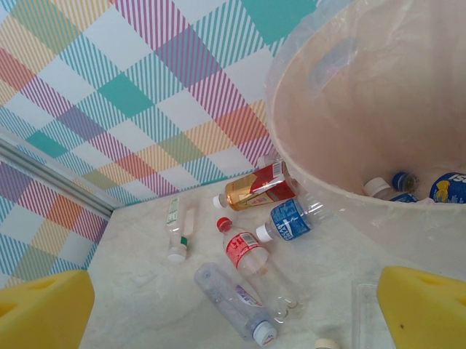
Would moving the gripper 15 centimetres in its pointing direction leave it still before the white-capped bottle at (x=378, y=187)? Yes.
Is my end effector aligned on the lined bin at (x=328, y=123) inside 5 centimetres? No.
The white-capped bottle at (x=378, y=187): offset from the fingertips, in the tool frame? Right: 20.6 centimetres, down: 11.9 centimetres and forward: 28.3 centimetres.
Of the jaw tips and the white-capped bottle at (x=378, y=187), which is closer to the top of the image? The white-capped bottle at (x=378, y=187).
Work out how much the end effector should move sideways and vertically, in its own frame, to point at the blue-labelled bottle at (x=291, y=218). Right: 10.0 centimetres and down: 20.2 centimetres.
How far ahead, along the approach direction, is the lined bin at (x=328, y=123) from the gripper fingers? 25.9 centimetres.
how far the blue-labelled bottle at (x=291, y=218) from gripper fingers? 39.7 centimetres.
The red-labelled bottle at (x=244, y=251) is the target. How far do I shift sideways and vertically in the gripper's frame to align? Right: 2.2 centimetres and down: 26.0 centimetres.
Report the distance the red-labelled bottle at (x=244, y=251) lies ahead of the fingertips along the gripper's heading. 31.4 centimetres.
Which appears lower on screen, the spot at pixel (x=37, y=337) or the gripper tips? The spot at pixel (x=37, y=337).
